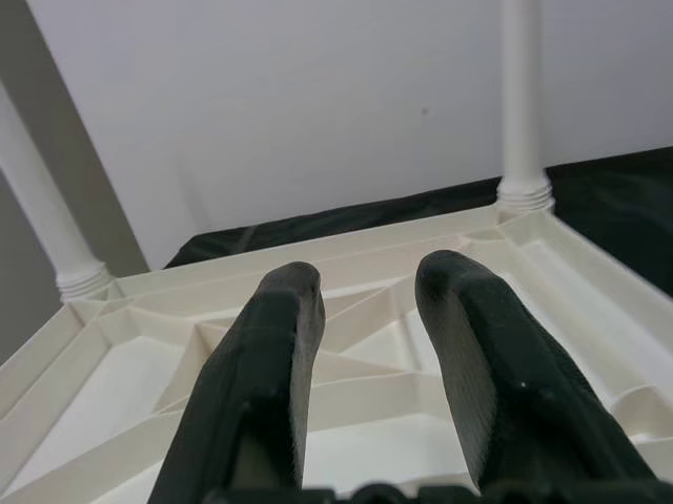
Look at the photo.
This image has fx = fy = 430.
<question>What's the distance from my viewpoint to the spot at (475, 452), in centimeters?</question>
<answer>It's roughly 7.1 cm from the lens.</answer>
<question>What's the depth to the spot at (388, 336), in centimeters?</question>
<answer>It's 31.2 cm away.</answer>
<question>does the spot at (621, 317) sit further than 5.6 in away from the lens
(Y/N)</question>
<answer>Y</answer>
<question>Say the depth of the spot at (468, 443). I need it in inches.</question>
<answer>It's 2.9 in away.</answer>
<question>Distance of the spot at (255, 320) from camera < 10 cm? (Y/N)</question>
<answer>Y</answer>
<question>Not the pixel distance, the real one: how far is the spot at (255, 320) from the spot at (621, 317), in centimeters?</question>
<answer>Approximately 26.9 cm.</answer>
